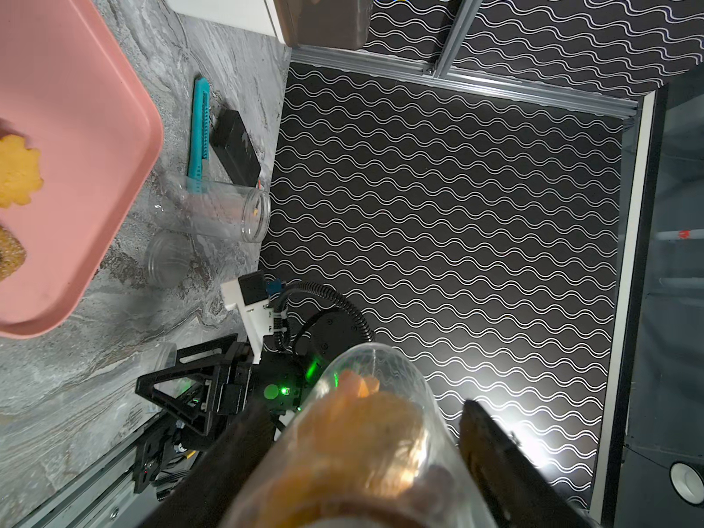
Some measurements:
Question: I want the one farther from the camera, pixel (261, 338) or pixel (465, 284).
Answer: Pixel (465, 284)

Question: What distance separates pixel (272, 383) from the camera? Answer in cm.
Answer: 32.1 centimeters

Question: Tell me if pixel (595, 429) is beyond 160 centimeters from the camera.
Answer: Nope

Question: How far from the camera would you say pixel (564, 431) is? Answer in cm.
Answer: 75.1 centimeters

